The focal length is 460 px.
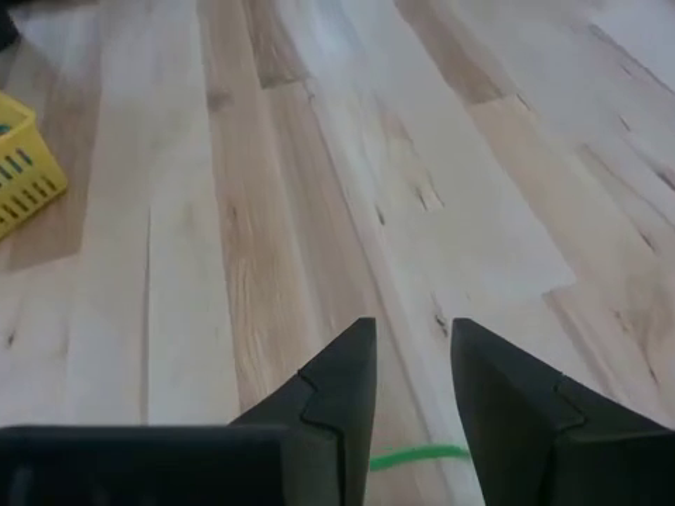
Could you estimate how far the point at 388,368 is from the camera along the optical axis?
8.31 inches

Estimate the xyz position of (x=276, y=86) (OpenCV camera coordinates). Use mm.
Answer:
(-47, -129, 359)

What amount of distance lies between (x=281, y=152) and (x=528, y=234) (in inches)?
6.61

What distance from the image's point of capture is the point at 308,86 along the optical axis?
0.35 m

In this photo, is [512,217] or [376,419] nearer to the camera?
[376,419]

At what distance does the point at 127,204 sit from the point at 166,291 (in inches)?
3.28

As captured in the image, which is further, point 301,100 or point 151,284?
point 301,100

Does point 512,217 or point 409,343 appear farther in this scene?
point 512,217

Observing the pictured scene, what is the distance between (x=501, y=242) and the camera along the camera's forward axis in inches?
9.45

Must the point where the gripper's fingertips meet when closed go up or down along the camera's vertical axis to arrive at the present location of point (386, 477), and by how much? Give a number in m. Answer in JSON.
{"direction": "down", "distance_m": 0.073}

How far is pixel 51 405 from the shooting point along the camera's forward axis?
0.764ft

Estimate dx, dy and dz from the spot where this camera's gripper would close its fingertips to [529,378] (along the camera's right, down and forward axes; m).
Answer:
(0.012, 0.001, -0.036)

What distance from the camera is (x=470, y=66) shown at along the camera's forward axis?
13.16 inches

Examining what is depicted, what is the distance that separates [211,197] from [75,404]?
0.451ft

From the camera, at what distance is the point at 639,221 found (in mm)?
232

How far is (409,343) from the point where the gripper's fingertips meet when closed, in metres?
0.11

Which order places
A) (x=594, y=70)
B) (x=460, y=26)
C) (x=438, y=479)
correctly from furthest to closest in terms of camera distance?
(x=460, y=26) → (x=594, y=70) → (x=438, y=479)

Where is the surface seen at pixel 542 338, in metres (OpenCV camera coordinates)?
(0.096, 0.040, 0.206)

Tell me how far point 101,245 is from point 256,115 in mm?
138

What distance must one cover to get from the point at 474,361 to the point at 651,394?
149mm

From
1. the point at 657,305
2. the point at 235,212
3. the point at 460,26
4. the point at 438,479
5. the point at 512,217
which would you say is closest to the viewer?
the point at 438,479

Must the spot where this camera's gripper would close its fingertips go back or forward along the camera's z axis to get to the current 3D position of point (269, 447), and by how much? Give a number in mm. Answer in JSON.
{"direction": "back", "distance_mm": 72}

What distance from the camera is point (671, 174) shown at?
0.804ft

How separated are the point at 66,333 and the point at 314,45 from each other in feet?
0.93

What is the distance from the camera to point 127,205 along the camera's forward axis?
308 mm

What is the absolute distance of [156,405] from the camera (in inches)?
8.75

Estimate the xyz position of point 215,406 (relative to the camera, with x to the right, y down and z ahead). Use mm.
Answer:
(-56, 72, 217)
